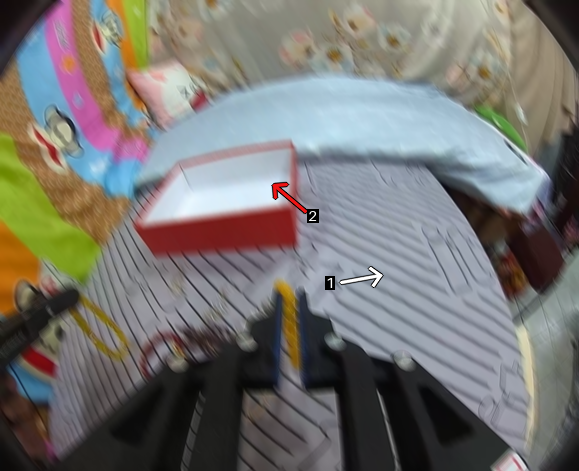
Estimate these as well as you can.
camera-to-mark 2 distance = 38.6 centimeters
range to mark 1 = 23.9 centimeters
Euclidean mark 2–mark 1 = 24.0 centimeters
